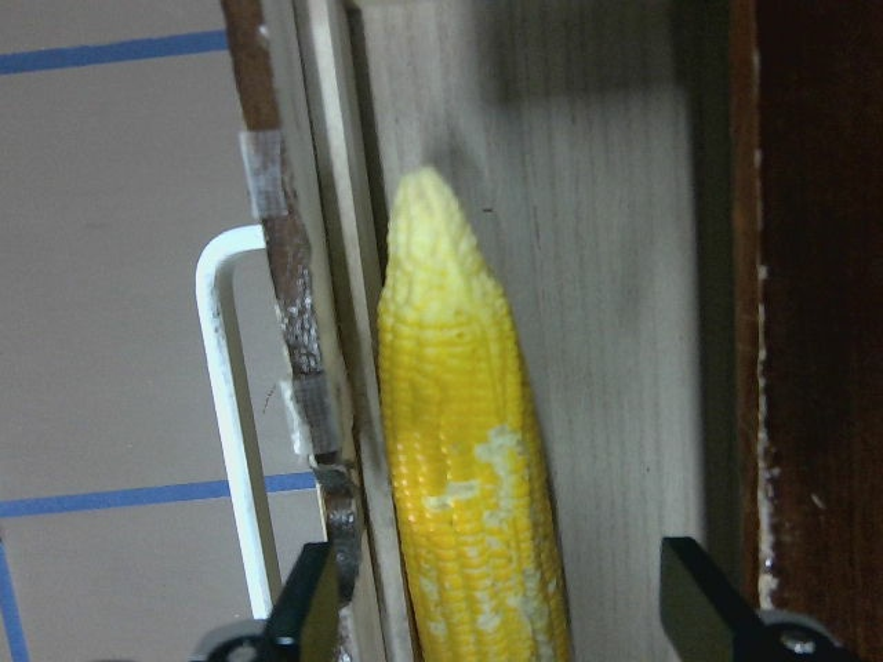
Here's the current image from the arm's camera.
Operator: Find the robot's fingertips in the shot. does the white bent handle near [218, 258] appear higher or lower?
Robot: Higher
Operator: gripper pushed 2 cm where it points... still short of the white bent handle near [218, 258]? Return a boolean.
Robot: True
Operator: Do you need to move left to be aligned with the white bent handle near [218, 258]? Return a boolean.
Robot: True
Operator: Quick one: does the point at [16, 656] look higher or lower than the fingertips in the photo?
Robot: Lower
